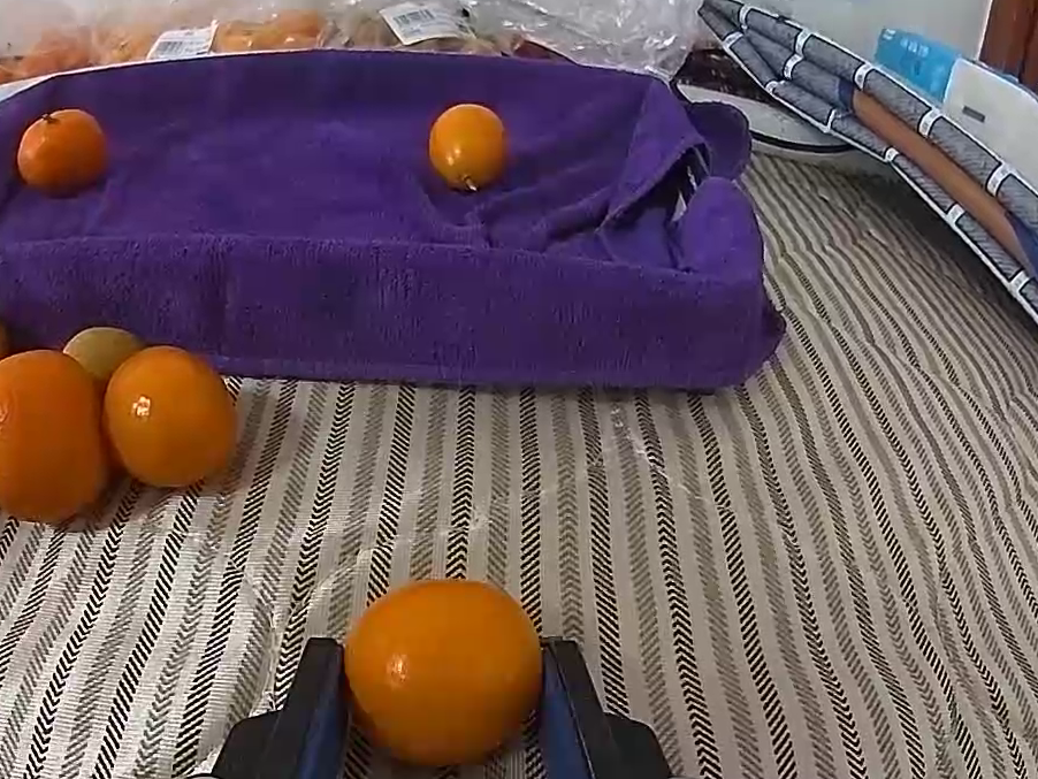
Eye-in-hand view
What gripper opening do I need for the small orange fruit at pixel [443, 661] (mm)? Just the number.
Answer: 30
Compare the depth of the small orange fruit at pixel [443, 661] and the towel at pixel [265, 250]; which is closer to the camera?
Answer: small orange fruit
